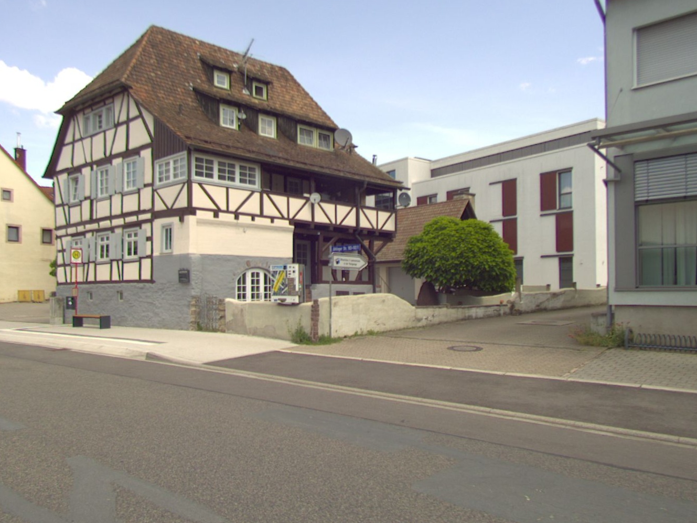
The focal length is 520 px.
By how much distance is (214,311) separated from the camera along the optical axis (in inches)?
693

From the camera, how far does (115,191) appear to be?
64.0 feet

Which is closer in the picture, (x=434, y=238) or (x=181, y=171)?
(x=181, y=171)

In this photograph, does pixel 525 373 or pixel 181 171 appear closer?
pixel 525 373

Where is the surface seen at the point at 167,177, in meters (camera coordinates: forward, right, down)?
(17.95, -6.36, -2.88)

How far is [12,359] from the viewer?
11.7 m

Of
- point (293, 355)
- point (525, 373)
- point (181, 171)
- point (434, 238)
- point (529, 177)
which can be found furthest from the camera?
point (529, 177)

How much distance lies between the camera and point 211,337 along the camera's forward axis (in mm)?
14595

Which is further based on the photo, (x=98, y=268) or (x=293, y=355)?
(x=98, y=268)

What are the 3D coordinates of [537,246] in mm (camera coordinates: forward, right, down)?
(39310, 13548, -990)

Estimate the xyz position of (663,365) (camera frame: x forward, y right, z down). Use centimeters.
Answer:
(955, 541, 176)

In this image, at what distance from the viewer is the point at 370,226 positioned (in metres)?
23.2

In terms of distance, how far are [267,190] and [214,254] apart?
5035 mm

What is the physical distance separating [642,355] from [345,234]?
13363mm

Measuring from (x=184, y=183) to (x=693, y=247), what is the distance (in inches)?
546

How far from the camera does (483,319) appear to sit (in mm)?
18501

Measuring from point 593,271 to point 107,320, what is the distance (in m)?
30.8

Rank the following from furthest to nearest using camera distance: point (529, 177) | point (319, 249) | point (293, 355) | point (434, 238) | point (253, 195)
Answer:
point (529, 177) → point (319, 249) → point (434, 238) → point (253, 195) → point (293, 355)

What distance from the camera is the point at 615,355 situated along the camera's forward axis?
1090 centimetres

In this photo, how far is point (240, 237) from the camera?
60.5 ft

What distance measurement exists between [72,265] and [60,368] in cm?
1241

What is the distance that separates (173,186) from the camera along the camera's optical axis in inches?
684

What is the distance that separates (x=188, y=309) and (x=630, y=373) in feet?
41.4
